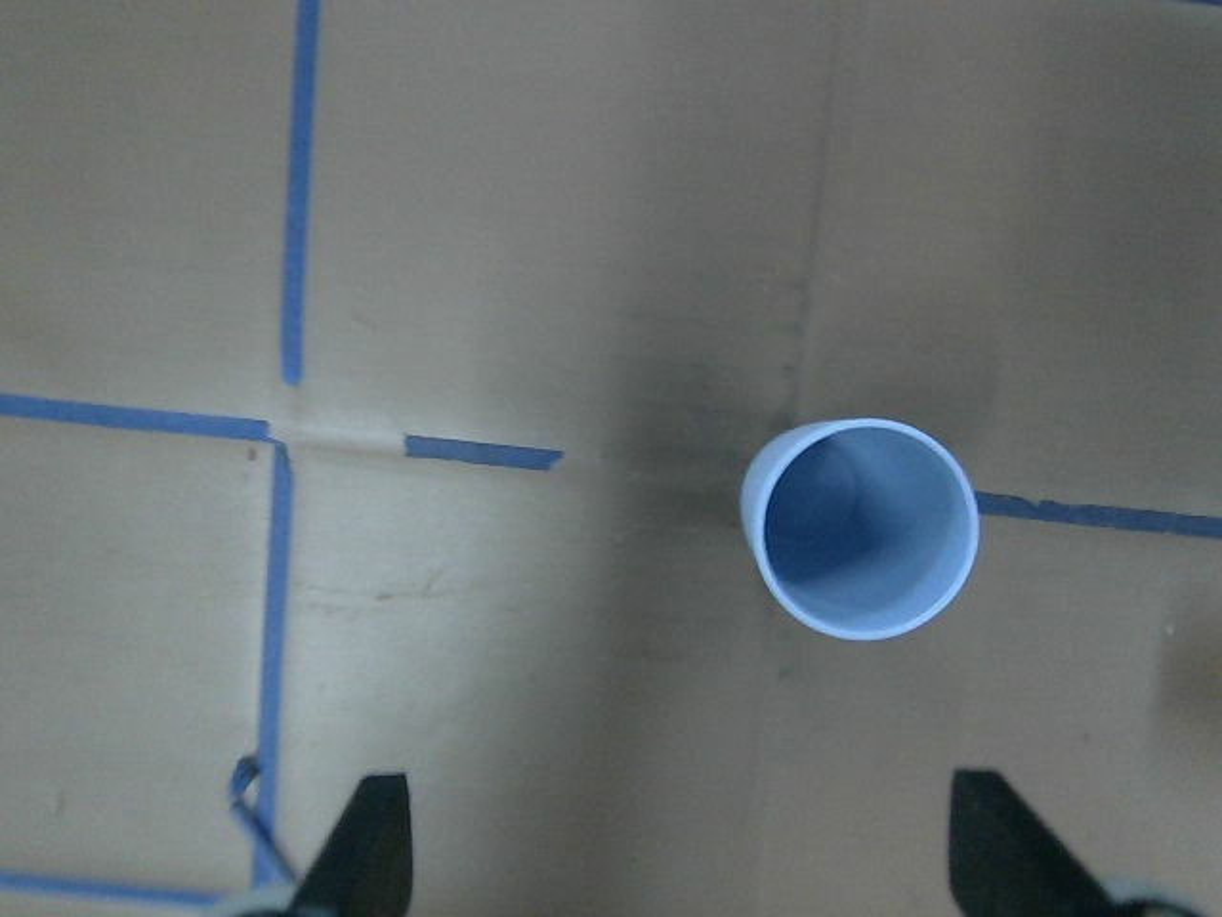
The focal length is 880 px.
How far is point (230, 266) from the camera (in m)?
0.404
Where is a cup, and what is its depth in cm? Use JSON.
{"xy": [860, 507], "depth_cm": 40.7}
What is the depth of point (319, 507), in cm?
41.5
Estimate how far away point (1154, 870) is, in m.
0.432
